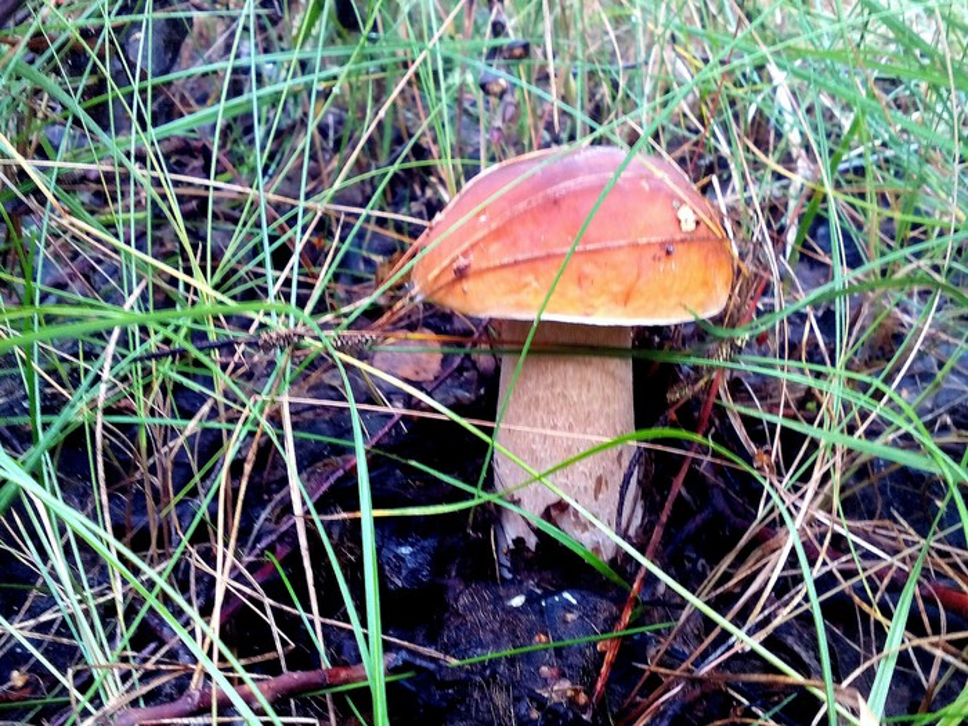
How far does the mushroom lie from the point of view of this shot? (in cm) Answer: 26.1 cm
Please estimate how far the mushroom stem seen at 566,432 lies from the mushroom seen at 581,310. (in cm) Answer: 5.3 cm
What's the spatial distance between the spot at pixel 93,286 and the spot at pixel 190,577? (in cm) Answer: 10.8 cm
